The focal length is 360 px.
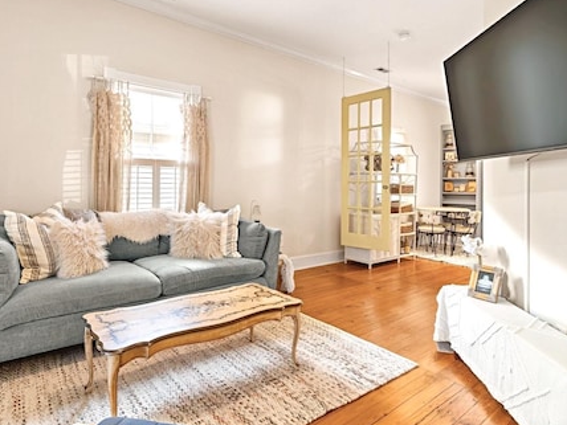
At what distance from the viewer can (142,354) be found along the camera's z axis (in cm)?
168

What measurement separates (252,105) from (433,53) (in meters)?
2.55

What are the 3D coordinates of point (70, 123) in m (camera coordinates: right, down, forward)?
(-1.85, -0.77, 2.99)

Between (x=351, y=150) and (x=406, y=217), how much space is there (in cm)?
147

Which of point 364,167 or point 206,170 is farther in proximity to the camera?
point 364,167

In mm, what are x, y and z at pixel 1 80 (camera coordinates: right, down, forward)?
(-2205, -1037, 2634)

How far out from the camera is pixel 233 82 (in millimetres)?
4061

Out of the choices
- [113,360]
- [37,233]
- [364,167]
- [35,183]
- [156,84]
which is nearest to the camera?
[113,360]

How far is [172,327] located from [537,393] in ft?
5.49

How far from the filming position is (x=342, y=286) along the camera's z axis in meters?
4.14

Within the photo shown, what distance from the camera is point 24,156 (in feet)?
9.12

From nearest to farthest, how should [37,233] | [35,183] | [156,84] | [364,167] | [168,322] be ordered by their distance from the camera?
[168,322]
[37,233]
[35,183]
[156,84]
[364,167]

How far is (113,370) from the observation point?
1.59 metres

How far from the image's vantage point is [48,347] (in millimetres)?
2145

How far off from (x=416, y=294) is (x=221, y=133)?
2.72m

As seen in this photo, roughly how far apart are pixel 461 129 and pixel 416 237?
462cm

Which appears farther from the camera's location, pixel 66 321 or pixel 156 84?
pixel 156 84

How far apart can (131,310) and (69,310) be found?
49 centimetres

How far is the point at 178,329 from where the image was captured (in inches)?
70.9

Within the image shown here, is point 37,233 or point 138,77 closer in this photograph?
point 37,233

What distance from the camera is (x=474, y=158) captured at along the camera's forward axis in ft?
8.40

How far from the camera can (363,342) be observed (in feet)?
8.94

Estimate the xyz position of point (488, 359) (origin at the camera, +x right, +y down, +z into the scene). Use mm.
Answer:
(1108, 794, 2110)
